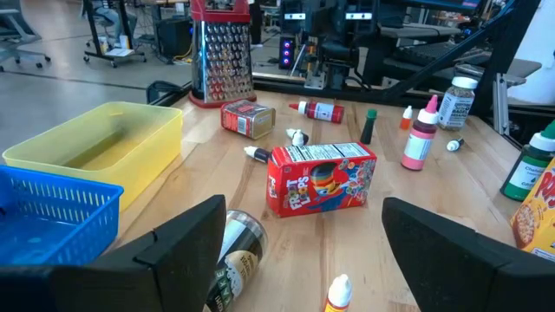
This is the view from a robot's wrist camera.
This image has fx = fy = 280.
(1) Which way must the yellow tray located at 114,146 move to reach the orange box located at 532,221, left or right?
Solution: right
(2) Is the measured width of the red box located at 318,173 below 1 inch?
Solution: No.
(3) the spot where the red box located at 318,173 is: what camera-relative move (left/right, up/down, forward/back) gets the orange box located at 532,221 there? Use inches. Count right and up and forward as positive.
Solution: [-8.7, 1.9, 0.4]
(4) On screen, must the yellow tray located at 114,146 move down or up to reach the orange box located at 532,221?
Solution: down
